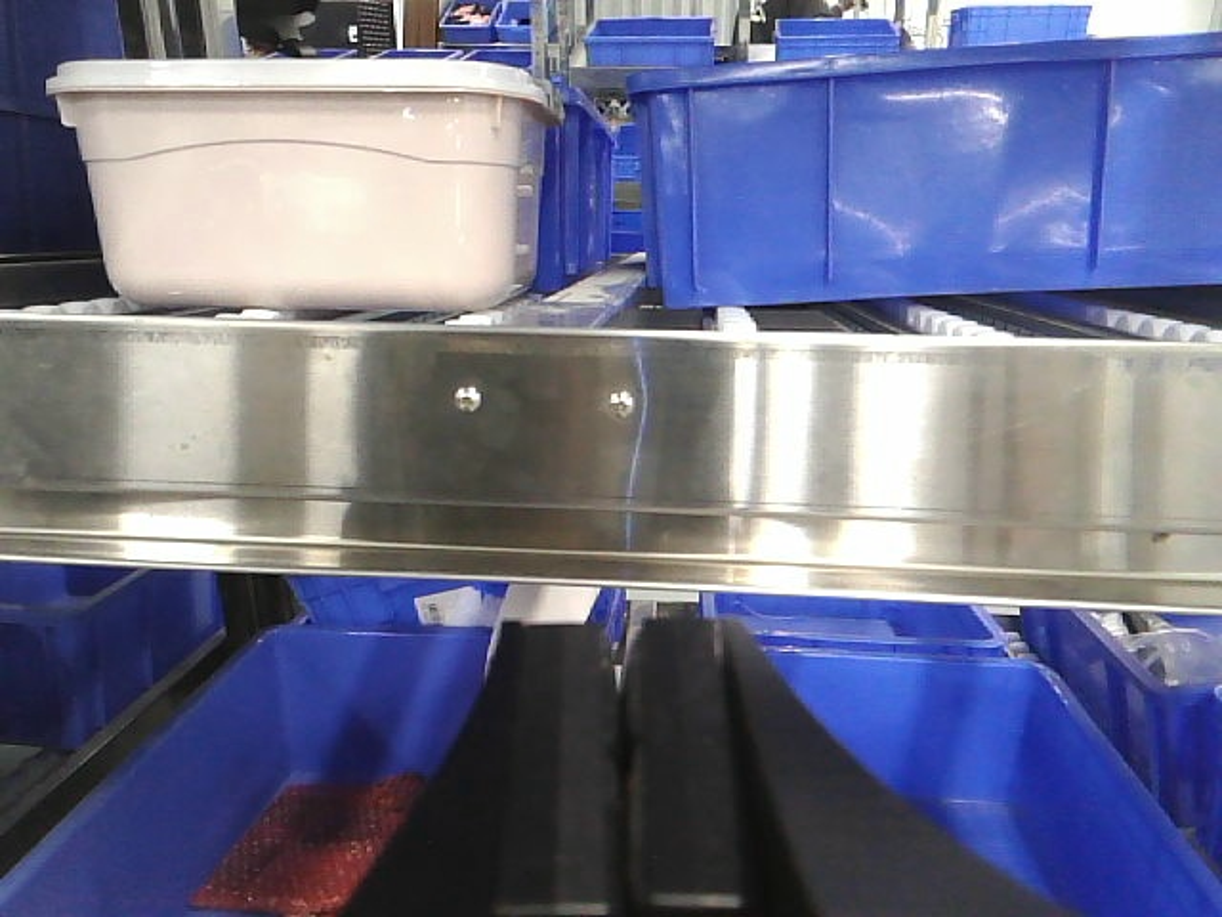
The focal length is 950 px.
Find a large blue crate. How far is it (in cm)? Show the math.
Position in the image: (936, 172)
Opposite edges: (924, 51), (935, 293)
Size in pixels = √((935 - 924)² + (293 - 51)²) = 242 px
Real size ≈ 16.7 cm
Depth = focal length × real size / size in pixels = 950 × 16.7 / 242 = 65.6 cm
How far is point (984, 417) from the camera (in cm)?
33.8
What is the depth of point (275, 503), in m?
0.374
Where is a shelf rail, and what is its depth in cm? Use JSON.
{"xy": [611, 440], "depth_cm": 35.4}
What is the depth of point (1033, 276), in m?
0.684
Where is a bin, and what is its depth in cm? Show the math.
Position in the image: (316, 182)
Opposite edges: (90, 185), (539, 185)
Size in pixels = 539 - 90 = 449 px
Real size ≈ 28.3 cm
Depth = focal length × real size / size in pixels = 950 × 28.3 / 449 = 59.9 cm
